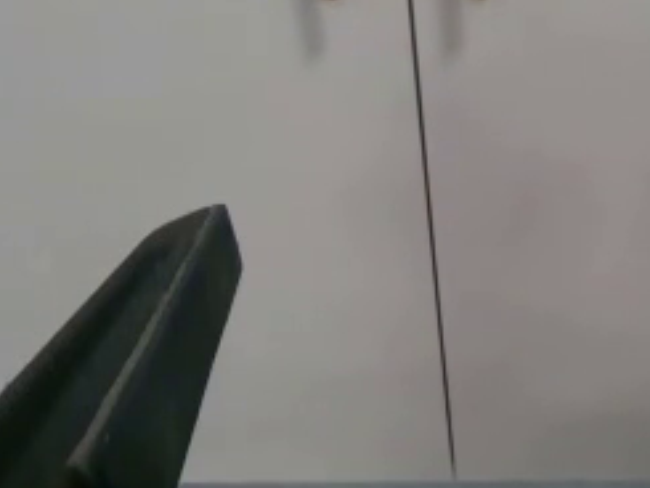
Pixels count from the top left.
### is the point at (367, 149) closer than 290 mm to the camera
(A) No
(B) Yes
A

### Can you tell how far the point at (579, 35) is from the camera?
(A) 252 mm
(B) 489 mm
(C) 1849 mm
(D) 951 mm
B

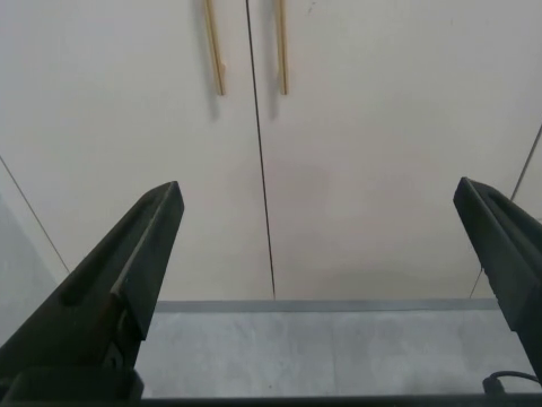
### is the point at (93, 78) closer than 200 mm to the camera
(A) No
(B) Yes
A

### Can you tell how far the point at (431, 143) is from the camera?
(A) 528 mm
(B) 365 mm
A

